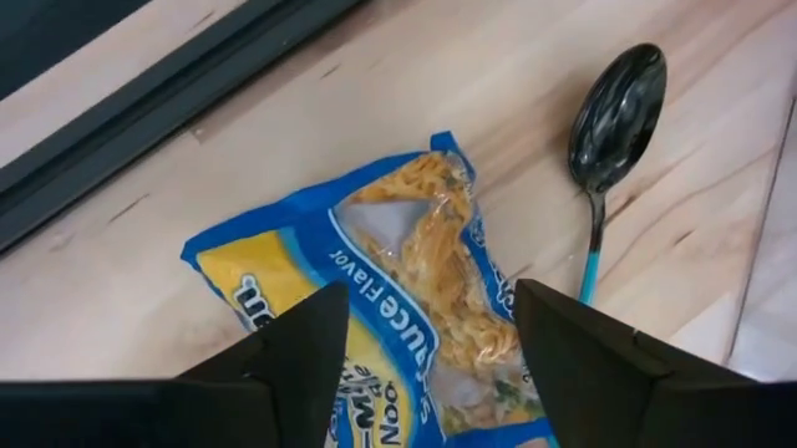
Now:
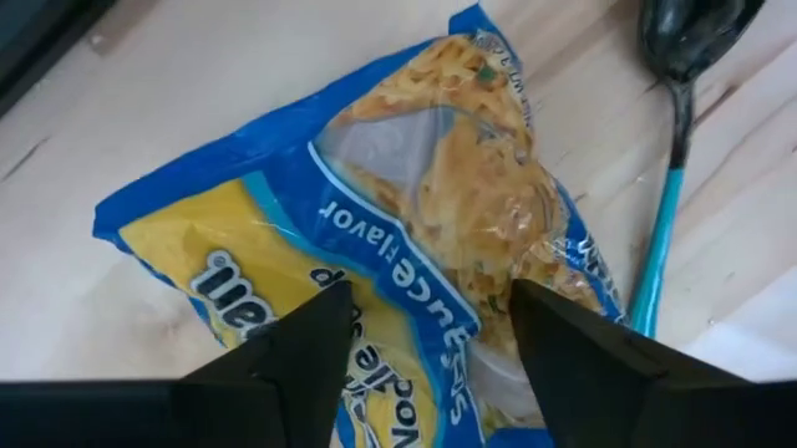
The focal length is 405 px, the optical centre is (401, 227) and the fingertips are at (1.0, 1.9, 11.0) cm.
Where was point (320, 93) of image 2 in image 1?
[341, 179]
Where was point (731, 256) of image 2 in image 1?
[636, 318]
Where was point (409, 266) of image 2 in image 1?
[393, 302]
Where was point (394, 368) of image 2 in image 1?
[382, 380]
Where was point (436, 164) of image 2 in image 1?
[416, 233]
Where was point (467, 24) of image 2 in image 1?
[442, 143]
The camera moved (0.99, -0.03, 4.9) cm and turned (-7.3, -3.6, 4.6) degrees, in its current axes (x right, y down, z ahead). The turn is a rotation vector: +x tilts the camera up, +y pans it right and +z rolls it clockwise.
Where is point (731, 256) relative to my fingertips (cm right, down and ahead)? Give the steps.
In image 1: (636, 318)
Lens distortion: small
With the camera's turn undone = (636, 318) rotated by (7.3, 3.6, -4.6) degrees = (671, 247)
Disparity in x = 671 - 731 = -60 px
Pixels from centre = 671 - 401 = 270 px
Depth = (focal length * move right - pixels from centre * move ahead) / disparity = (405 * 0.99 - 270 * 4.9) / (-60) = (400.95 - 1323) / (-60) = -922.05 / (-60) = 15.4 cm
Right of the camera: about 12.8 cm
Down from the camera: about 1.1 cm
Offset = (right, down, depth) - fingertips = (12.8, 1.1, 15.4) - (1.0, 1.9, 11.0) = (11.8, -0.8, 4.4) cm
If I closed now, would that point be between the fingertips? no
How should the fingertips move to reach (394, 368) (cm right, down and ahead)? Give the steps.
In image 1: (382, 380)
Lens distortion: small
With the camera's turn undone = (382, 380) rotated by (7.3, 3.6, -4.6) degrees = (418, 323)
Disparity in y = 323 - 368 = -45 px
Pixels from centre = 323 - 227 = 96 px
Depth = (focal length * move down - pixels from centre * move ahead) / disparity = (405 * (-0.03) - 96 * 4.9) / (-45) = (-12.15 - 470.4) / (-45) = -482.55 / (-45) = 10.7 cm
Right of the camera = (x - centre x) * depth / focal length = (394 - 401) * 10.7 / 405 = -0.2 cm
Down from the camera = (y - centre y) * depth / focal length = (368 - 227) * 10.7 / 405 = 3.7 cm
Offset = (right, down, depth) - fingertips = (-0.2, 3.7, 10.7) - (1.0, 1.9, 11.0) = (-1.2, 1.8, -0.3) cm
If I closed now, would that point be between the fingertips? maybe
